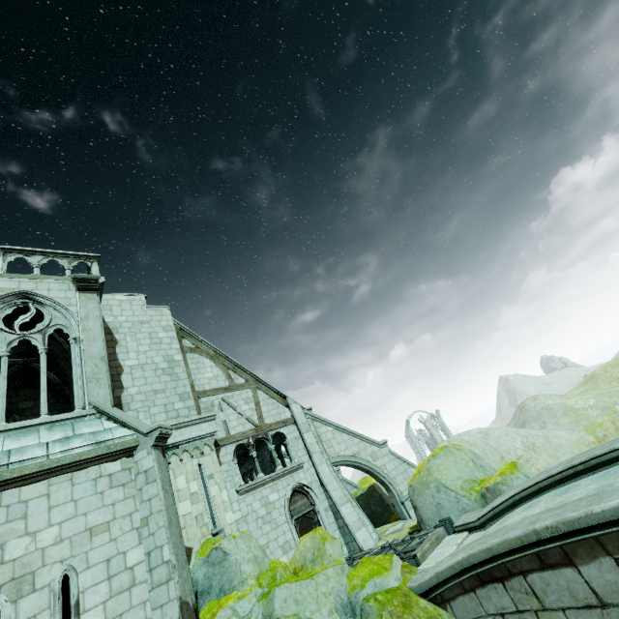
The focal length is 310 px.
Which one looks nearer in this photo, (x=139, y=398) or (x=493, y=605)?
(x=493, y=605)

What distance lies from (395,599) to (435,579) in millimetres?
1040

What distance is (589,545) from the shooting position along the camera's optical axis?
15.4 feet

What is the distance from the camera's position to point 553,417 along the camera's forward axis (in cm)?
4319

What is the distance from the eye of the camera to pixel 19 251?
424 inches

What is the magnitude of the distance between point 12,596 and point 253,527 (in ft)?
25.9

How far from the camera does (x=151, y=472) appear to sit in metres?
7.59

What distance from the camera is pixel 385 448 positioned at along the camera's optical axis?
58.8 ft

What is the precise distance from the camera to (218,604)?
289 inches

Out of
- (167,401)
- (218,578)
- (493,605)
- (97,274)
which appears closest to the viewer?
(493,605)

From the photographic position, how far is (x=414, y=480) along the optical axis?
11.8m

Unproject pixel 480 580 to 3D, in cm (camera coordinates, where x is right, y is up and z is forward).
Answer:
(324, -516, 588)

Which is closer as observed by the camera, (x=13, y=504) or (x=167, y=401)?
(x=13, y=504)

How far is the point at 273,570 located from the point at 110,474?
184 inches

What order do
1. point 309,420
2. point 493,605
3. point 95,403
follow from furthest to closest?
point 309,420, point 95,403, point 493,605

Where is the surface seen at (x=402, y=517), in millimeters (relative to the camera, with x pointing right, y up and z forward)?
(4818, -10759, 15977)

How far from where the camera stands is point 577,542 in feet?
15.8

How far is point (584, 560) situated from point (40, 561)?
31.4ft

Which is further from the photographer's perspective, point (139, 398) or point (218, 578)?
point (139, 398)

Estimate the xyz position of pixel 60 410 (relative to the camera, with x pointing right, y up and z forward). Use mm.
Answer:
(-10964, -4449, 13625)

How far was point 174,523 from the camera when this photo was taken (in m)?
7.34

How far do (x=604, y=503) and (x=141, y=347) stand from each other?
1495 centimetres

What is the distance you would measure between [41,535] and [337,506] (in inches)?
426
